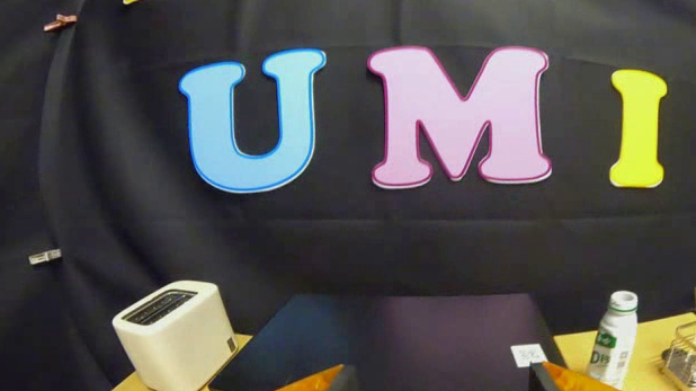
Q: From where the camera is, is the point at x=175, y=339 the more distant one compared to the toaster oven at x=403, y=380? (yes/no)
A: yes
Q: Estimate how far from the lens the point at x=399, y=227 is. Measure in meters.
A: ~0.710 meters
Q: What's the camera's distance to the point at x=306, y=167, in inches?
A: ~28.4 inches
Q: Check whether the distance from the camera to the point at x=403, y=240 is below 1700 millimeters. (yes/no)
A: yes
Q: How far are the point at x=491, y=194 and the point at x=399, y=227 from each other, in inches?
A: ~7.7 inches
